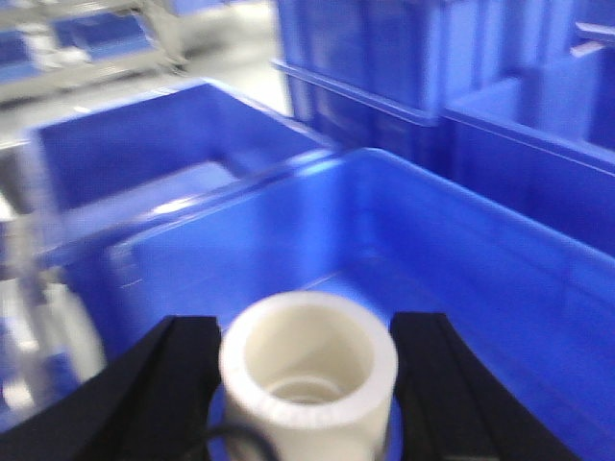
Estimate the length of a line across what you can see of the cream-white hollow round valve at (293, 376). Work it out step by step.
Physical size ≈ 3.6 cm
Edge pixels: (221, 376), (396, 376)
Size in the image = 396 − 221 = 175 px
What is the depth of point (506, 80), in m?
0.68
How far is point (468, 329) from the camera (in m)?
0.52
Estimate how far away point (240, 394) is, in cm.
9.6
